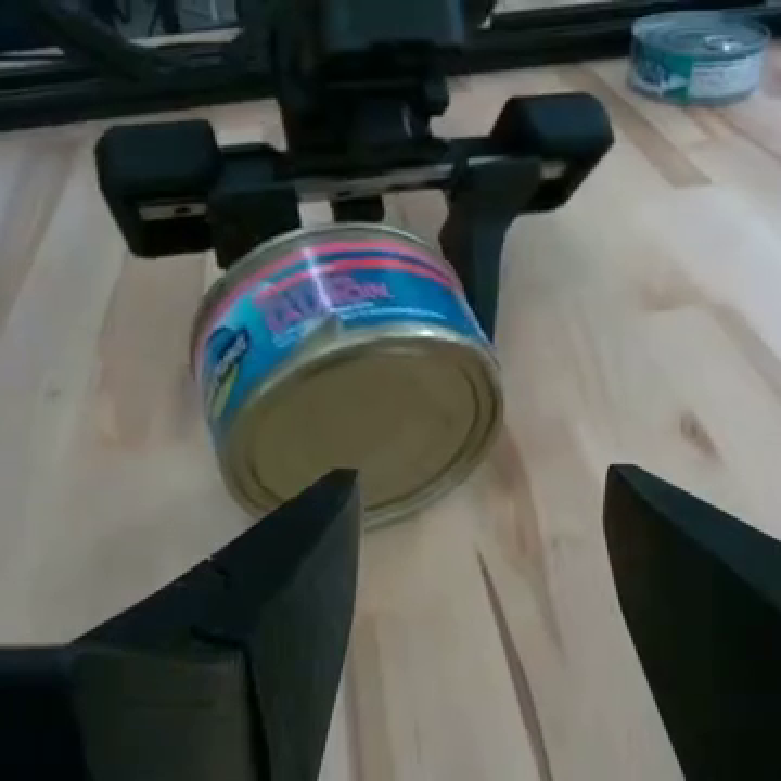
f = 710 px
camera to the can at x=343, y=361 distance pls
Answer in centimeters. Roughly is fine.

17 cm from the camera.

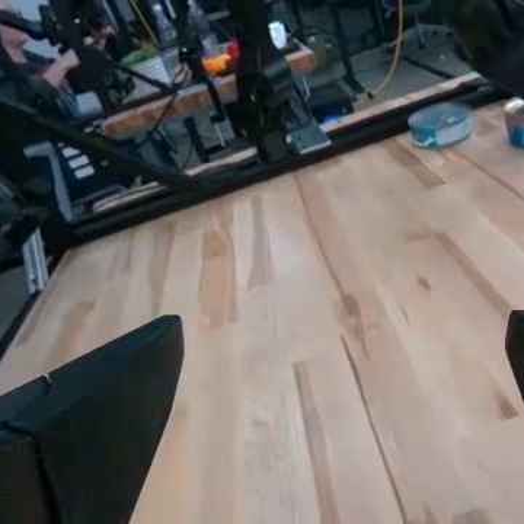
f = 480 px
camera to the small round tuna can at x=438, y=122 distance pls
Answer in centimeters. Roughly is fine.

64 cm from the camera.

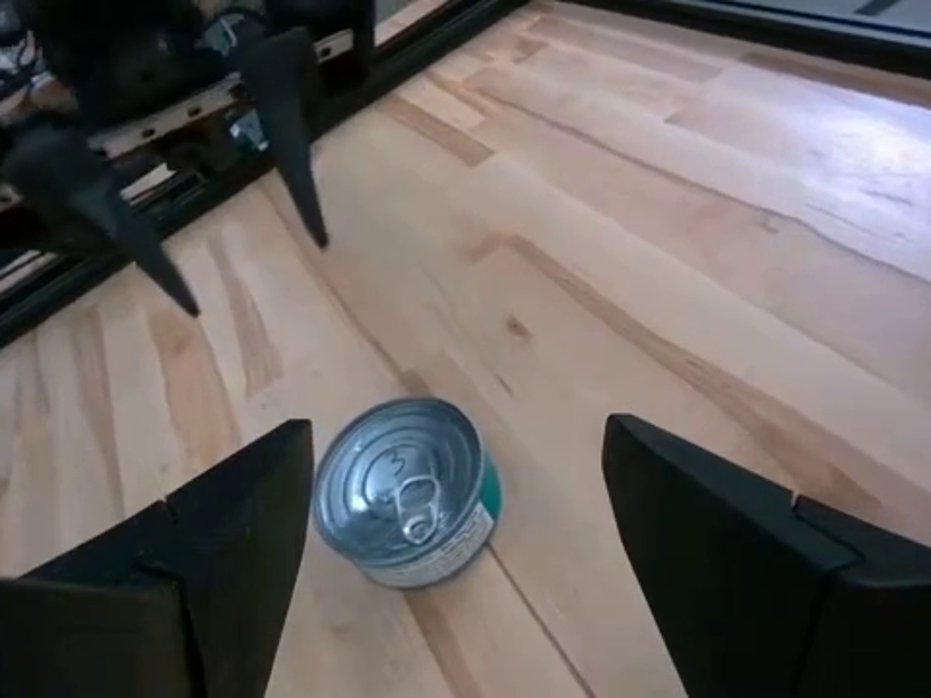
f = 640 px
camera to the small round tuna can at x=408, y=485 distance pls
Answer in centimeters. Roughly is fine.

29 cm from the camera.

